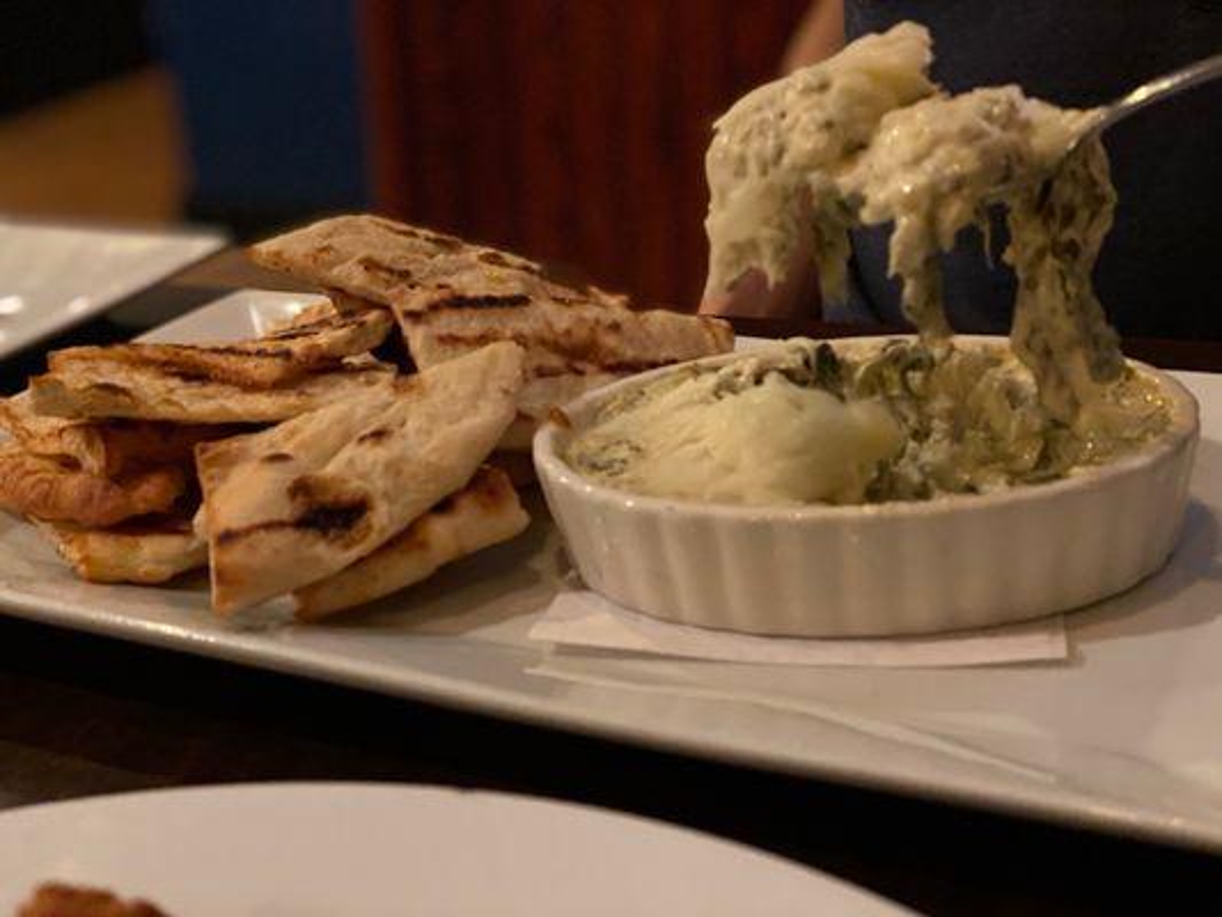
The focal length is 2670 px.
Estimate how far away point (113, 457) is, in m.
0.648
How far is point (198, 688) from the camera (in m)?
0.607
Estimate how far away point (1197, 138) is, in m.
0.891
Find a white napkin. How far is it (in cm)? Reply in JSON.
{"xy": [723, 645], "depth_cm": 61.0}
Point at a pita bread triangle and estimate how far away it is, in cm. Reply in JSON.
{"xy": [347, 475], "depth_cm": 61.9}
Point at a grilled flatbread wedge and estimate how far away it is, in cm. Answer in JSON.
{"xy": [491, 308], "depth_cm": 68.7}
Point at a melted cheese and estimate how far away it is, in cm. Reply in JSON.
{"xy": [927, 198], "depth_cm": 59.0}
